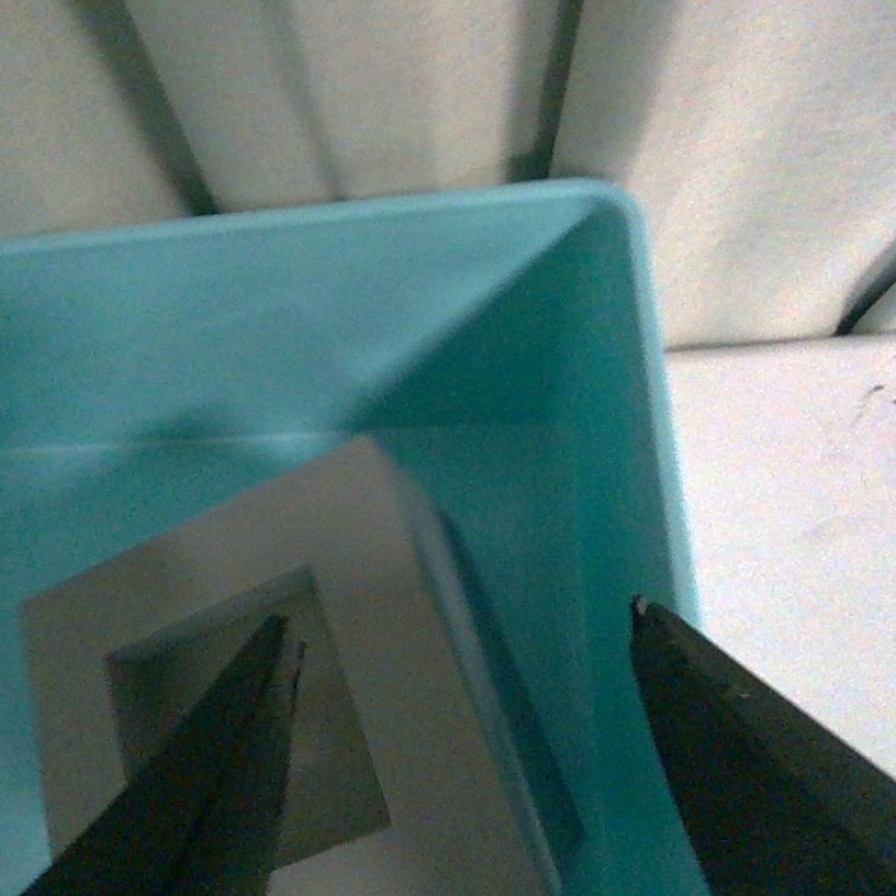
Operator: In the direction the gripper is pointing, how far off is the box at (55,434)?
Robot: 15.8 centimetres
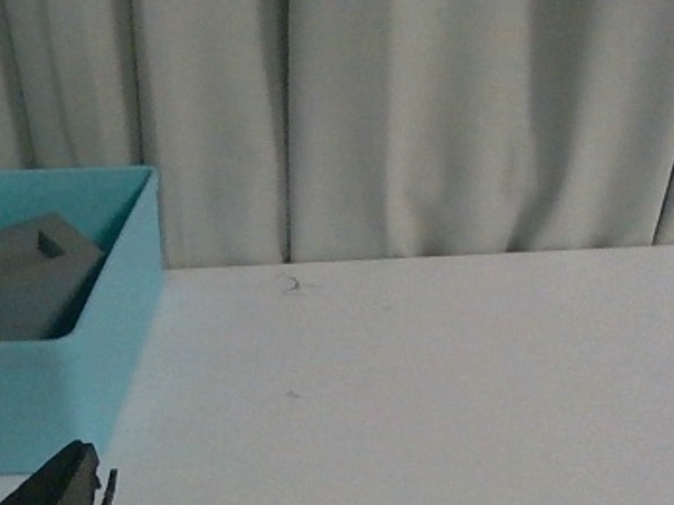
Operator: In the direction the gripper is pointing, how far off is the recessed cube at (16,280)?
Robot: 34.8 centimetres
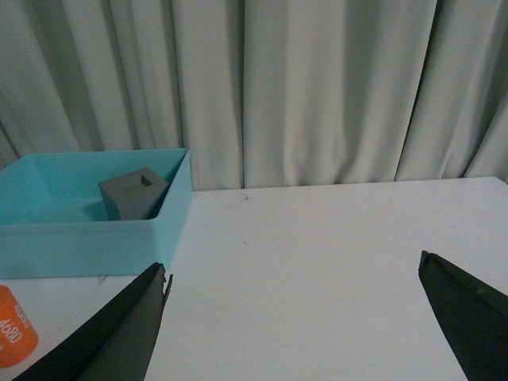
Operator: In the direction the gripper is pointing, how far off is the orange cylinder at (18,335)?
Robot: 13.9 centimetres
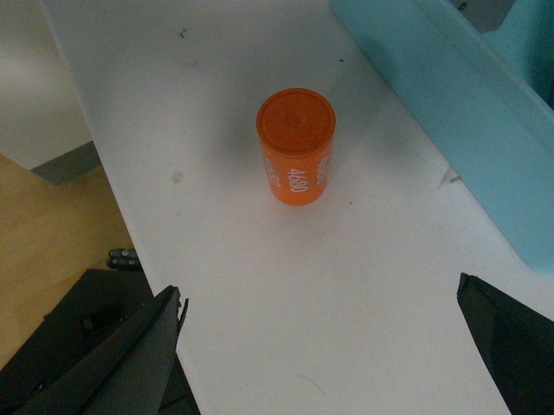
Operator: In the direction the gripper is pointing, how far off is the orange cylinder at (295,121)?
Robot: 11.8 centimetres
